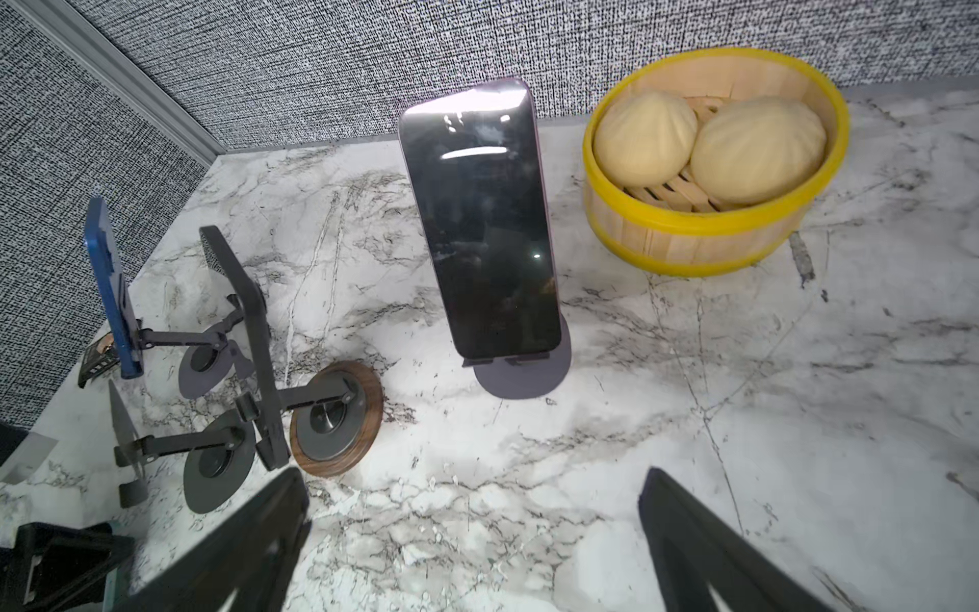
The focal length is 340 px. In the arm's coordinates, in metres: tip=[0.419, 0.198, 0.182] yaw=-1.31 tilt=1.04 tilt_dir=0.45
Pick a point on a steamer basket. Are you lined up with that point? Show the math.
Steamer basket: at (689, 243)
Going straight down, the gripper lands at: (554, 509)
Error right in the picture ≈ 0.114 m
Error up in the picture ≈ 0.149 m
Picture right, in the arm's axes = (cos(yaw), sin(yaw)) = (cos(-1.31), sin(-1.31)) = (0.258, -0.966)
Picture up, in the arm's axes = (-sin(yaw), cos(yaw)) = (0.966, 0.258)
Move = error right × picture right + error up × picture up = 0.114 × (0.258, -0.966) + 0.149 × (0.966, 0.258) = (0.173, -0.072) m
Goal = tip + move = (0.419, 0.198) + (0.173, -0.072) = (0.592, 0.126) m
Length of the move = √(0.173² + (-0.072)²) = 0.187 m
Lined up (within 0.02 m)? 0.187 ≥ 0.02, so no
